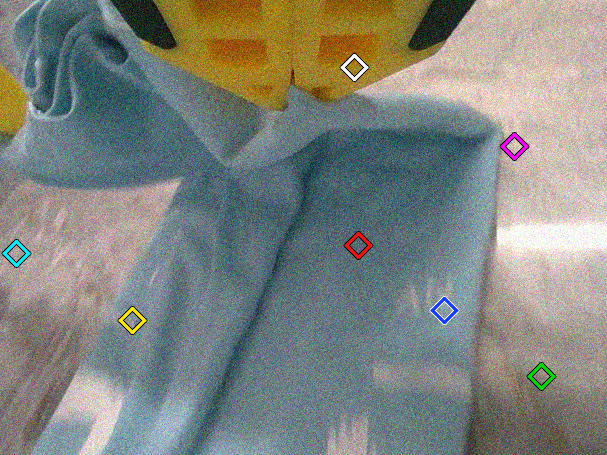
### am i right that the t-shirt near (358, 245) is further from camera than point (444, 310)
Yes.

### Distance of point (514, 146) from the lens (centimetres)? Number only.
15.7

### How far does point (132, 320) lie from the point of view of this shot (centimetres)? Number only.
23.0

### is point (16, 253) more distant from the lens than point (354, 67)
Yes.

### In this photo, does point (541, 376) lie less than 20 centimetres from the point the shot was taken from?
Yes.

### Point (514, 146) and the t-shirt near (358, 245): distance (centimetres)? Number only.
7.8

